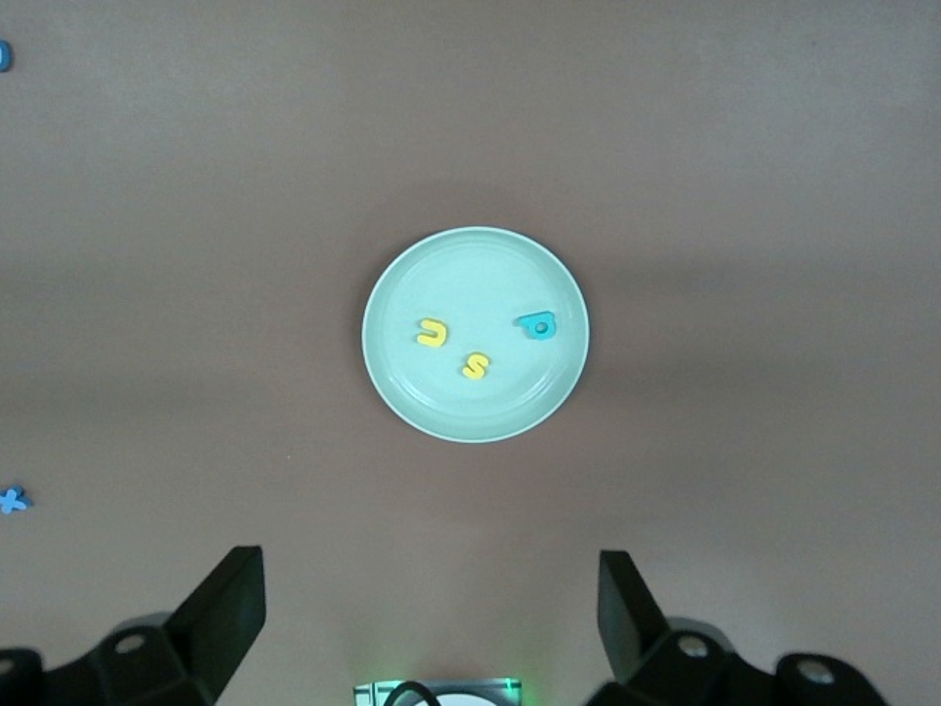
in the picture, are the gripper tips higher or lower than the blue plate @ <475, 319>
In the picture, the gripper tips appear lower than the blue plate @ <475, 319>.
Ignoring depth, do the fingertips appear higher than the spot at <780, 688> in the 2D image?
Yes.
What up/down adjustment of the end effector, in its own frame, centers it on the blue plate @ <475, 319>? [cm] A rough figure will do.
Go 5 cm up.
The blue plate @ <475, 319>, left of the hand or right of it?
Right, that's it.
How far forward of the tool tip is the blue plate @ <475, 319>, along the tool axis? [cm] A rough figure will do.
About 35 cm, forward only.
